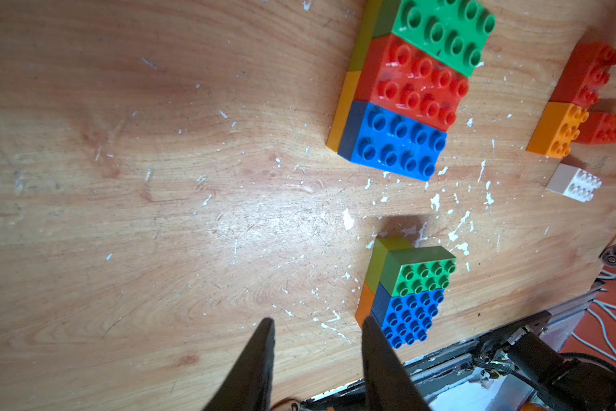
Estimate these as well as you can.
Q: After rotating the image a quarter turn to the left, would the orange brick at (555, 131) sit below or above the lime brick at (387, 245)?
A: above
Q: If the lime brick at (387, 245) were moved slightly leftward in the frame, would it get farther from the orange brick at (555, 131) in the image?
A: yes
